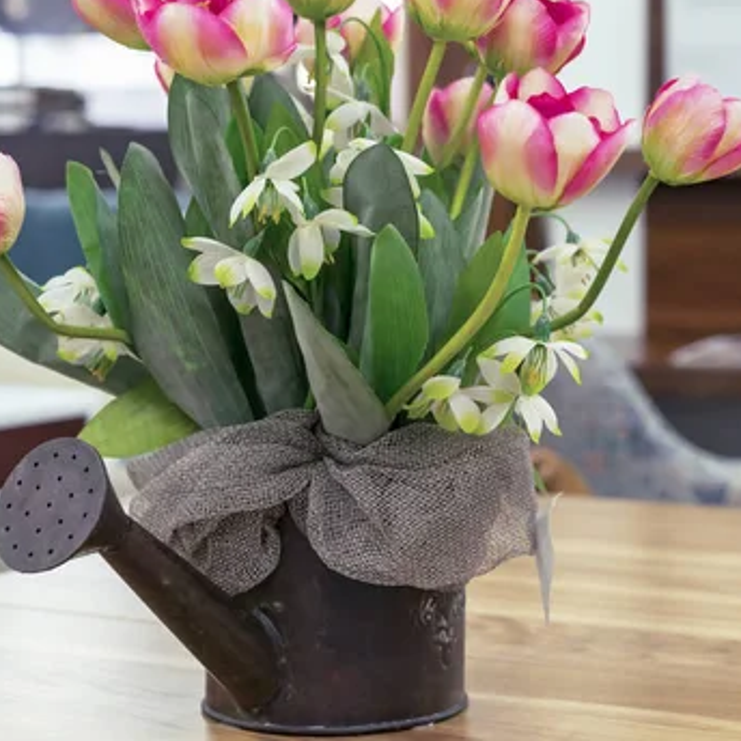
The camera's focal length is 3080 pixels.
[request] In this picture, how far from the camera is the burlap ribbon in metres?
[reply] 1.57 metres
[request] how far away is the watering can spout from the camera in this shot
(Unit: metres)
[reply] 1.52 metres
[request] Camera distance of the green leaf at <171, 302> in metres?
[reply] 1.57 metres
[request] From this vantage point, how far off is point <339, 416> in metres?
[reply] 1.57 metres
